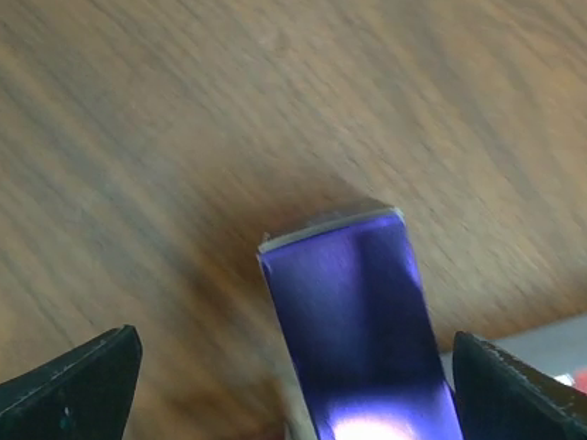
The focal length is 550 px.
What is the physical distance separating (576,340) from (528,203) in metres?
0.05

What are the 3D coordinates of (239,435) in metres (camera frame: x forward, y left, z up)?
(0.197, 0.019, -0.078)

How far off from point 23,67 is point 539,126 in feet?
0.57

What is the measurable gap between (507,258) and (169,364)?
12.6 centimetres

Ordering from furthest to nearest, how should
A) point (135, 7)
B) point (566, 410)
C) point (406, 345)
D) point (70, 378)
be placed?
point (135, 7), point (406, 345), point (70, 378), point (566, 410)

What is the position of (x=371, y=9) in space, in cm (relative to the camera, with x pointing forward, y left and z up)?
(18.5, -2.6, 7.0)

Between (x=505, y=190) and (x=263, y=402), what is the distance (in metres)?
0.12

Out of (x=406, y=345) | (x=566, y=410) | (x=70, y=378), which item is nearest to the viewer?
(x=566, y=410)

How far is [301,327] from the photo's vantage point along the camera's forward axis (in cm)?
14.6

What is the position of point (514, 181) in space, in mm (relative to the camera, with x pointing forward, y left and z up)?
(191, -78, 13)

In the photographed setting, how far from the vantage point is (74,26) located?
18.5 centimetres

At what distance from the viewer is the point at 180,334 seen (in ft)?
0.64

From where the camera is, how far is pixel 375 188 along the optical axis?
190mm

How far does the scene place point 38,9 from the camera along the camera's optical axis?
18.4 cm

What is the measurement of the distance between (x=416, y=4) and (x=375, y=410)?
131mm

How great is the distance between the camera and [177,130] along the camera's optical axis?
0.19 meters

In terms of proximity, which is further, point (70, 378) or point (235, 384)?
point (235, 384)

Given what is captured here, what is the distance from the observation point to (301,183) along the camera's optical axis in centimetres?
19.0

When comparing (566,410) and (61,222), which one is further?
(61,222)

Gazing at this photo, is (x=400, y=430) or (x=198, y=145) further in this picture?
(x=198, y=145)

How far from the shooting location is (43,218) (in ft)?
0.62

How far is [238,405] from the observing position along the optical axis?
0.20 meters

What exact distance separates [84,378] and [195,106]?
10.2 cm
